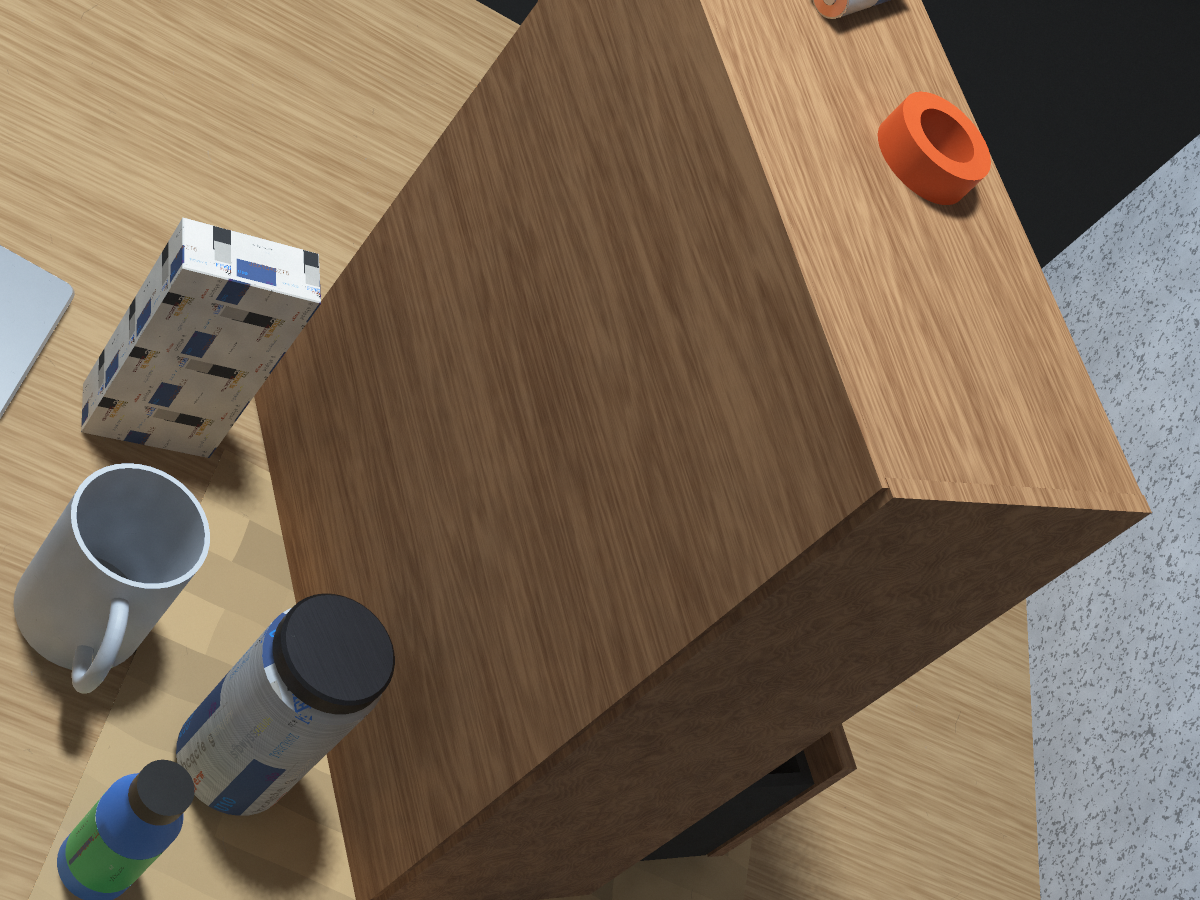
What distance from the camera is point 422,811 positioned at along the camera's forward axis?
1.009 m

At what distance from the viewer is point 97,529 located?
1.065 meters

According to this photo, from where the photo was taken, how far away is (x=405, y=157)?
142.5 centimetres

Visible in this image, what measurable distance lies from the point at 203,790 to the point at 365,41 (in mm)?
681

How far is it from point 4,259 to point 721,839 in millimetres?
586

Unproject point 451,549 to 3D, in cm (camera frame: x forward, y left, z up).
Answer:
(99.9, 8.1, -5.4)

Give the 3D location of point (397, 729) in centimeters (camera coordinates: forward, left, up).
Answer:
(103.7, 11.4, -15.8)

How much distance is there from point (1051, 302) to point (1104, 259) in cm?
83.7

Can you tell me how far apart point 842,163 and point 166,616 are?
508 mm

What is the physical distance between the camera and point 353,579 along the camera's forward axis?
3.578 feet

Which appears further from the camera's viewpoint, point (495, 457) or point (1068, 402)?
point (495, 457)

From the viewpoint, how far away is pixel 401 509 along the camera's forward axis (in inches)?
41.24

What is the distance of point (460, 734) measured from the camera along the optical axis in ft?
3.217

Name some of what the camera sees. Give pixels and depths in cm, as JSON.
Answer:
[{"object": "bottle", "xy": [125, 831], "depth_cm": 92.5}, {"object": "jar", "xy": [286, 703], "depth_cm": 95.4}]

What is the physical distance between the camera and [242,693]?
3.210 ft

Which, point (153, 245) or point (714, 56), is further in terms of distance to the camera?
point (153, 245)

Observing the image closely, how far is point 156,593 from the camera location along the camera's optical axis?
98.9 cm

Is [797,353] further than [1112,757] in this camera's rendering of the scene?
No
